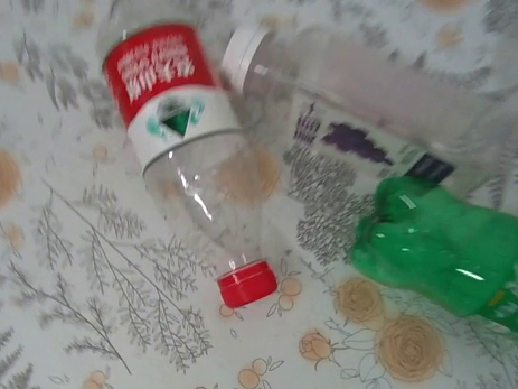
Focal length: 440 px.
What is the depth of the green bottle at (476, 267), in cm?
22.8
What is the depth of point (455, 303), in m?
0.230
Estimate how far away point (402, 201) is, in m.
0.232
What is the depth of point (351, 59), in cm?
23.4
